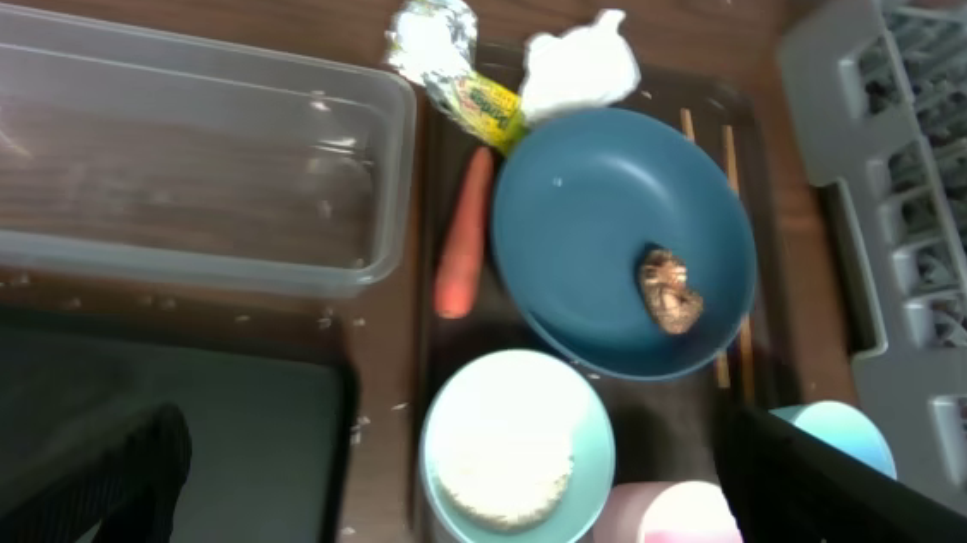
The carrot at (462,257) lies ahead of the gripper tips, along the gripper axis, by 0.267 m.
Measured from the fingertips, the white tissue at (580,64) is 0.417 m away.
